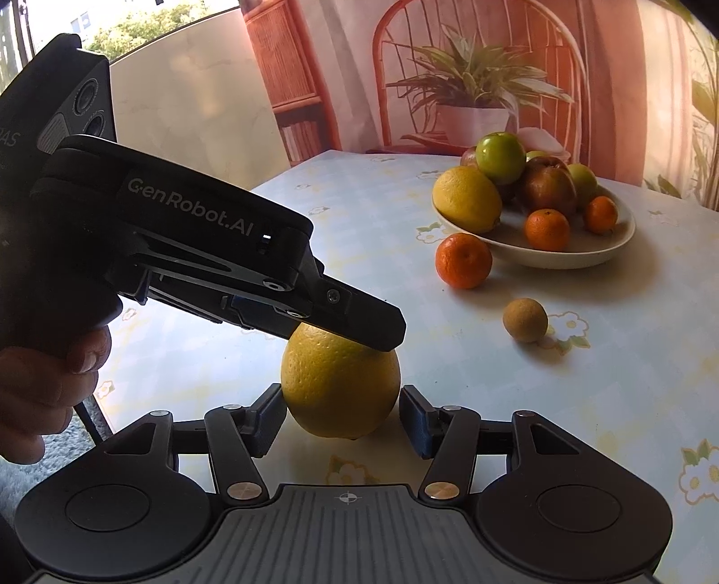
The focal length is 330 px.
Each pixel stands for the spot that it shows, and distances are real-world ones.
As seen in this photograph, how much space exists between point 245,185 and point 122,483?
111.0 cm

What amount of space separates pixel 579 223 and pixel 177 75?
1.070m

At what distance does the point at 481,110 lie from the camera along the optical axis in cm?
47.6

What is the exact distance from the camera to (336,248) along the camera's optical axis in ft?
1.017

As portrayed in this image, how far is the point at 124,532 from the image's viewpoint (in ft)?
0.126

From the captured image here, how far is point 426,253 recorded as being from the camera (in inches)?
10.62

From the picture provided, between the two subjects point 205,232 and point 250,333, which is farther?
point 250,333

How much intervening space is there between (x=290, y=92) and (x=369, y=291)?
26.95 inches

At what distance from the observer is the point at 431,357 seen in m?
0.189

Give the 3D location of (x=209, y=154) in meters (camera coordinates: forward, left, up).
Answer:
(0.915, 0.429, 0.505)

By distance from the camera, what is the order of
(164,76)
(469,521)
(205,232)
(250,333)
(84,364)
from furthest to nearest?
(164,76) > (250,333) > (84,364) > (205,232) > (469,521)

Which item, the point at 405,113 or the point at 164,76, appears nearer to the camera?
the point at 405,113

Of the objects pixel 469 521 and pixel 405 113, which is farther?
pixel 405 113

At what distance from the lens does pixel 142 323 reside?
0.977 feet

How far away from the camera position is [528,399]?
151mm

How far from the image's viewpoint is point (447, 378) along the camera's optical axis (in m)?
0.175

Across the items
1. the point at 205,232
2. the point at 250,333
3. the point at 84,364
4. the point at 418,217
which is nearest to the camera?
the point at 205,232

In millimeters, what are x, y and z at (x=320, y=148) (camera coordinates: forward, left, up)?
(747, 58, 403)

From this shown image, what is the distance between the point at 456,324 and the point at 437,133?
0.526 m

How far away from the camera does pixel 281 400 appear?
12.3 cm

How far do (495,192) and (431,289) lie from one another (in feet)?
0.335

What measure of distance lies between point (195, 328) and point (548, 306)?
27.3 centimetres

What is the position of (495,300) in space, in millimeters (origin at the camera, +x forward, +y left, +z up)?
(210, -102, 9)
